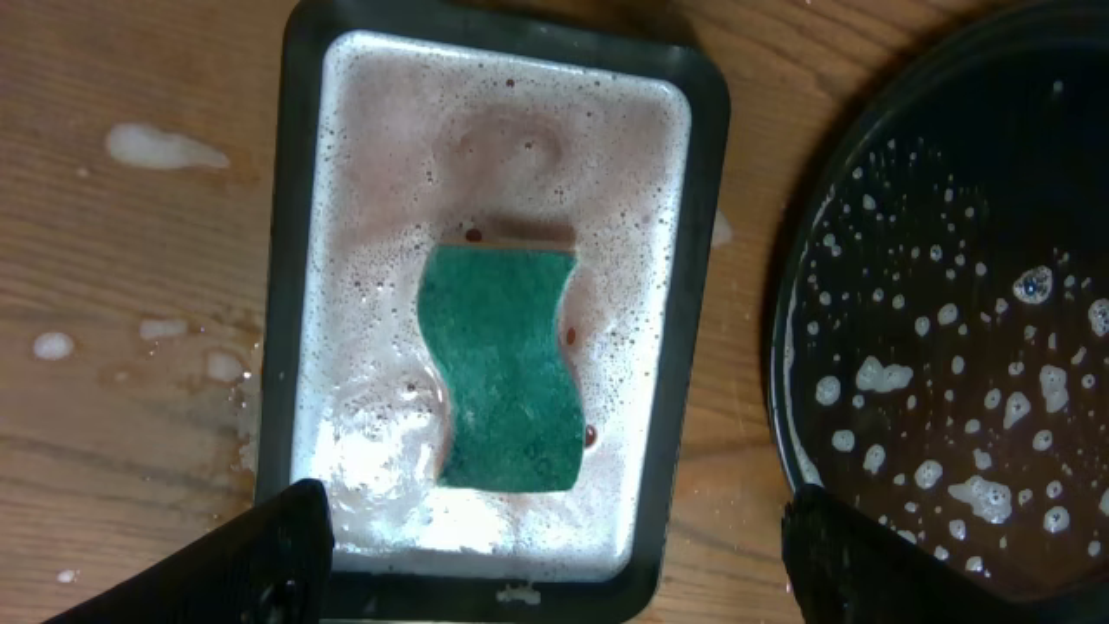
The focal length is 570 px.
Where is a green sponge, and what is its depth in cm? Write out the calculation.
Position in the image: (491, 288)
Endpoints: (494, 249), (507, 491)
Size in pixels = sqrt((507 - 494)**2 + (491 - 249)**2) = 242 px
Physical size ~ 11.2 cm
Depth = focal length * physical size / size in pixels = 570 * 11.2 / 242 = 26.4 cm
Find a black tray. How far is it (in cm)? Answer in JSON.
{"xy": [368, 597], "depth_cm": 26.7}
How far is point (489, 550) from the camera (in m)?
0.287
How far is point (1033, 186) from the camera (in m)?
0.308
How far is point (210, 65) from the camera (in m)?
0.251
